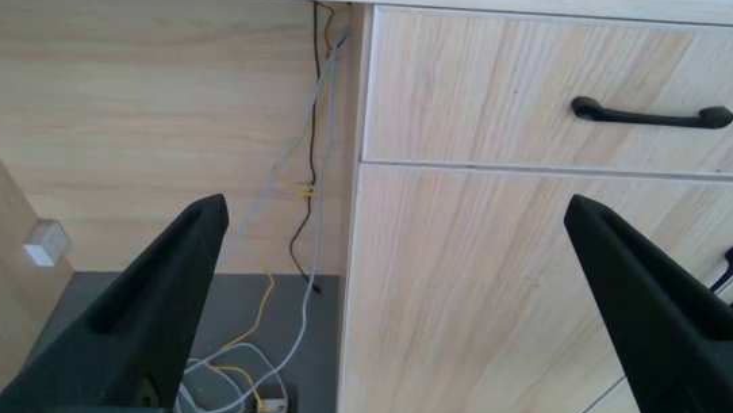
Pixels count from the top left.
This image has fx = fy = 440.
- In this picture, how far from the camera is the surface at x=361, y=306? In cm, please. No need to be exact. Number only.
= 53
- Seen from the camera, which is farther off, the surface at x=449, y=404 or the surface at x=281, y=197?
= surface at x=281, y=197
- The surface at x=683, y=245 is how far from the camera? In cm, please. No need to be exact. Number only.
= 46
- Is the surface at x=624, y=160 in front of the surface at x=409, y=320, as seen from the camera? Yes or no?
= Yes.
- Guess how far the surface at x=138, y=104 is from the lens. In cm, please. No need to be exact. Number only.
= 92
